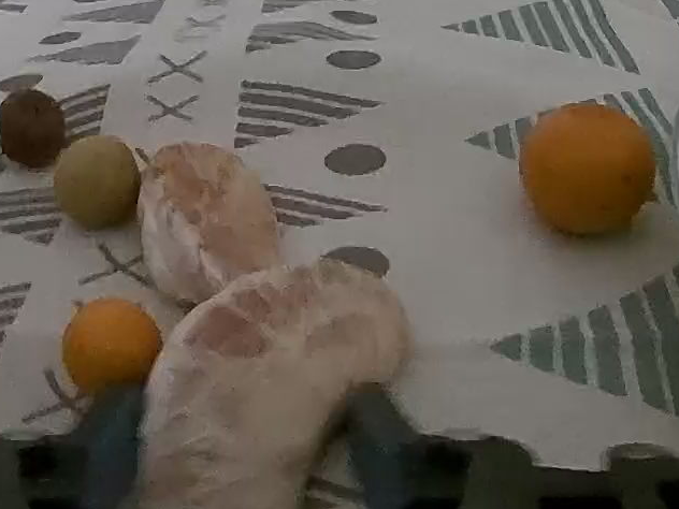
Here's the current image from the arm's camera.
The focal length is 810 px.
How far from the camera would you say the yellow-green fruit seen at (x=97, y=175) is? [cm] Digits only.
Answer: 23
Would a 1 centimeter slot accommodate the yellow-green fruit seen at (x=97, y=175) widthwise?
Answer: No
